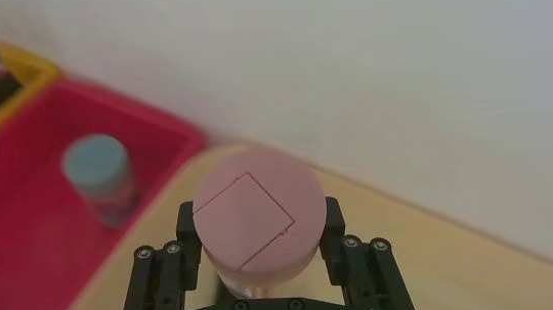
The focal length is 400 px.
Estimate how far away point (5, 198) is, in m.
0.386
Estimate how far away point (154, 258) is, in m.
0.148
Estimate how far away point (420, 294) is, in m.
0.326
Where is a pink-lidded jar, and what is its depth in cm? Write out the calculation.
Pixel: (260, 222)
Edge pixels: (235, 154), (288, 278)
Apparent span = sqrt((288 - 235)^2 + (278 - 154)^2) = 135 px
Physical span ≈ 5.3 cm
Distance from the camera = focal length * physical span / apparent span = 400 * 5.3 / 135 = 15.7 cm
